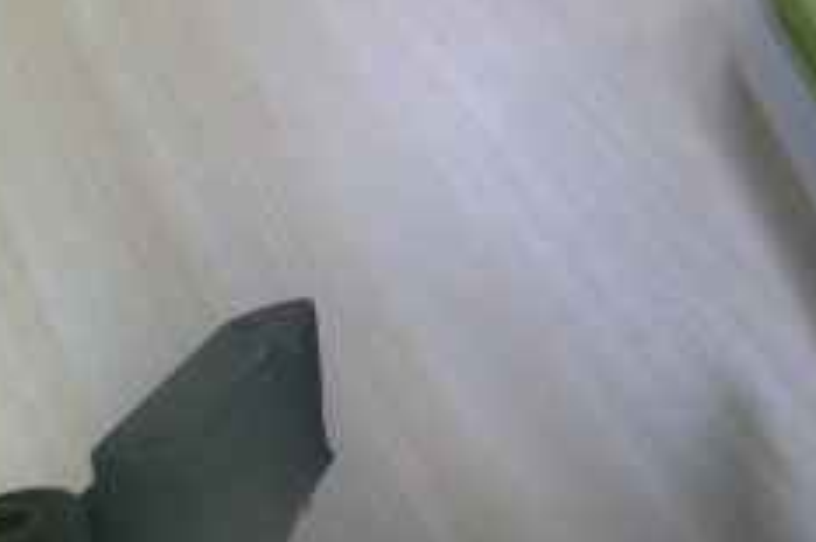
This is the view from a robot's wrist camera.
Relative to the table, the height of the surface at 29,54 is 0.0 cm.
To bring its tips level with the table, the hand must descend 3.0 cm.
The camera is 14.1 cm above the table.
